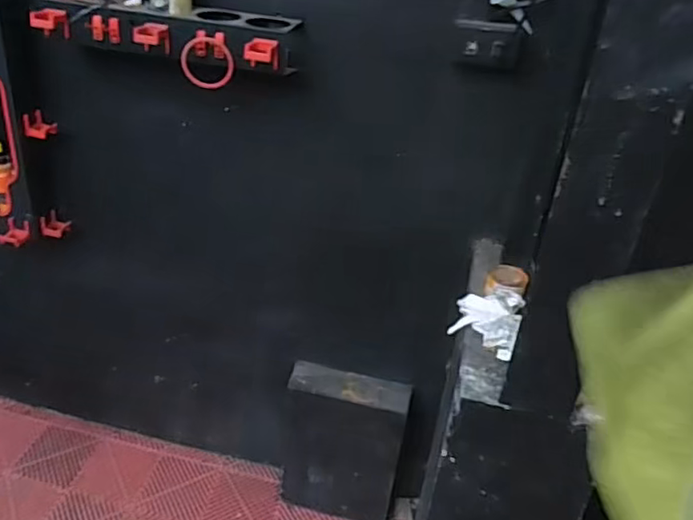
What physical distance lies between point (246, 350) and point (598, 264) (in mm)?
1125

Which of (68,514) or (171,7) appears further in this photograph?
(68,514)

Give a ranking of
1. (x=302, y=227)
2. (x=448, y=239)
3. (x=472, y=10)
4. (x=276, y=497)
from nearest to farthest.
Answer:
(x=472, y=10) < (x=448, y=239) < (x=302, y=227) < (x=276, y=497)

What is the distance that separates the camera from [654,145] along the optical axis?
64.5 centimetres

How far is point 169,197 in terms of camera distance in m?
1.491

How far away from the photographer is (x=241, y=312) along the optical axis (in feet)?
5.290

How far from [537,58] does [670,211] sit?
1.295ft

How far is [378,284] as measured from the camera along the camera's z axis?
56.92 inches

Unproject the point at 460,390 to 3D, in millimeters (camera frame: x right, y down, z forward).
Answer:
(168, 193, 900)

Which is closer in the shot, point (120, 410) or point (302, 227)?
point (302, 227)

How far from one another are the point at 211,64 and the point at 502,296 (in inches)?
27.47

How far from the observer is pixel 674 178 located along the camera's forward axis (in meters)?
1.127

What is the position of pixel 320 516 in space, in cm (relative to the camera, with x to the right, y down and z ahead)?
(-7.4, 70.3, 165.6)

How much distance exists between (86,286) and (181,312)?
27.0 centimetres

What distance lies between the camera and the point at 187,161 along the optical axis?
4.791 ft

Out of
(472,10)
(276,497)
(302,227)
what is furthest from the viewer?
(276,497)

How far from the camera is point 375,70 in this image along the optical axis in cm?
120.8

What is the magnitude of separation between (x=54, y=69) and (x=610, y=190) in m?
1.182

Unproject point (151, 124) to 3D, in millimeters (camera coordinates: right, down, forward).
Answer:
(-485, -336, 1405)

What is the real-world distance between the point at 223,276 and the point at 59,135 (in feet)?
1.792

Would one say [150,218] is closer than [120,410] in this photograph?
Yes

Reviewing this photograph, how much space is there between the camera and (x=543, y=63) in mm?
1031

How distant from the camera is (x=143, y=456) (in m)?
1.732
